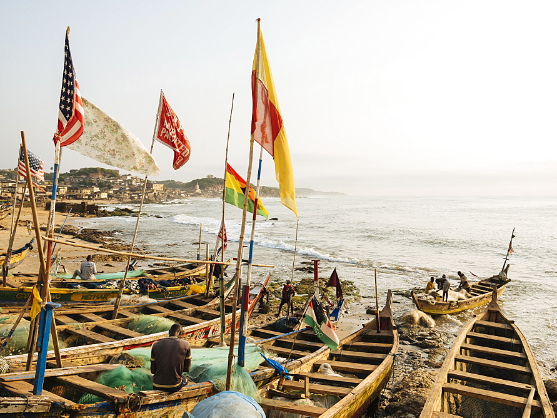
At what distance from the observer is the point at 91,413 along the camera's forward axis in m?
4.88

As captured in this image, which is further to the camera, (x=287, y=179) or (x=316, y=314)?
(x=316, y=314)

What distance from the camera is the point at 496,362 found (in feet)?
27.6

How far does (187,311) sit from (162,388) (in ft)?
19.8

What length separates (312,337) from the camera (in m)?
10.2

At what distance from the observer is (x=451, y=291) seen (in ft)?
57.6

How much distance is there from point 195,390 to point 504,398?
5390mm

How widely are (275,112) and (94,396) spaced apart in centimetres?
490

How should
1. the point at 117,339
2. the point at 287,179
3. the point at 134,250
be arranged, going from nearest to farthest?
the point at 287,179 → the point at 117,339 → the point at 134,250

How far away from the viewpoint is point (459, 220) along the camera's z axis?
77.7m

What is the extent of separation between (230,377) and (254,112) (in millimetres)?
4085

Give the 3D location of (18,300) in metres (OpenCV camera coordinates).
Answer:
(-8.60, 3.01, 12.75)

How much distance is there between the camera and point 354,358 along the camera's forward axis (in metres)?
9.27

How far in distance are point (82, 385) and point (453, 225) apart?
7038 centimetres

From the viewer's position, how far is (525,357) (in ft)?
28.1

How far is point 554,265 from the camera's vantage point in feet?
107

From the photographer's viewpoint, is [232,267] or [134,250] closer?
[232,267]

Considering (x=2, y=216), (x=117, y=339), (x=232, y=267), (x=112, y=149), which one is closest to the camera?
(x=112, y=149)

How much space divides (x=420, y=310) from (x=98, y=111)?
1478 centimetres

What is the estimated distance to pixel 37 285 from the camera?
5344mm

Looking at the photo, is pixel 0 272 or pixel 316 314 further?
pixel 0 272

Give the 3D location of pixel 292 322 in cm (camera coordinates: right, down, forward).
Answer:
(42, 326, 1089)

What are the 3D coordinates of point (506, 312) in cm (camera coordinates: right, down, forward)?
(1116, 506, 1827)
